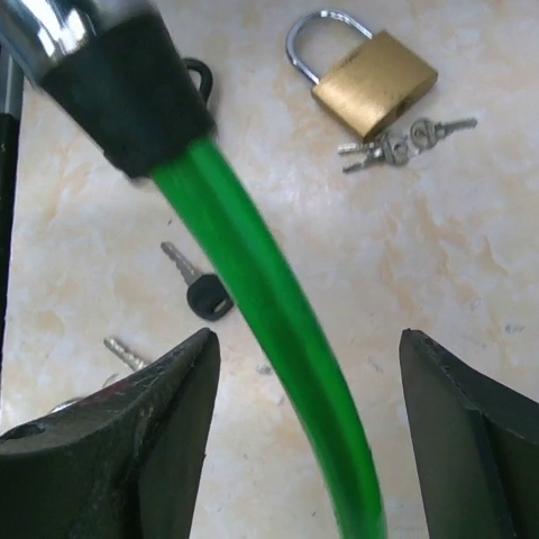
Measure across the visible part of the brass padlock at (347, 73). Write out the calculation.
Real size ≈ 6.4 cm
Endpoints: (323, 103), (383, 30)
Size in the image = √((383 - 323)² + (103 - 30)²) = 94 px
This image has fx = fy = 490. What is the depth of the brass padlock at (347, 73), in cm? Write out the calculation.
Distance from the camera = focal length · real size / size in the image = 490 · 6.4 / 94 = 33.4 cm
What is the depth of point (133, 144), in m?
0.068
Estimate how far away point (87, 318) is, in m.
0.300
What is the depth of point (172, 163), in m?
0.071
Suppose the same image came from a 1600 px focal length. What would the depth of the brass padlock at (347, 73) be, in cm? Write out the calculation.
Distance from the camera = focal length · real size / size in the image = 1600 · 6.4 / 94 = 108.9 cm
